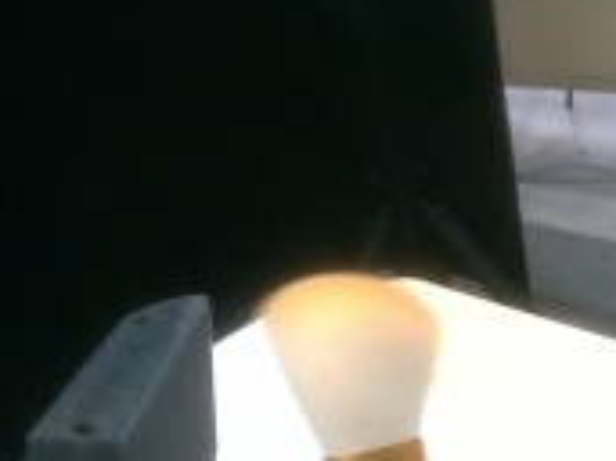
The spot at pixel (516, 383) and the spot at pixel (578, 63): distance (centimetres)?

approximately 161.2 centimetres

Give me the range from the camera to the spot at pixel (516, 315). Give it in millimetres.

approximately 429 millimetres

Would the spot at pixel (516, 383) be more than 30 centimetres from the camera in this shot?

yes

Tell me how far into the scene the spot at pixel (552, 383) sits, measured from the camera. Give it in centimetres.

approximately 36.0 centimetres

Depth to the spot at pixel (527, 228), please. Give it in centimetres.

approximately 206.1 centimetres

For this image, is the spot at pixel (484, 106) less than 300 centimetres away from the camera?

yes

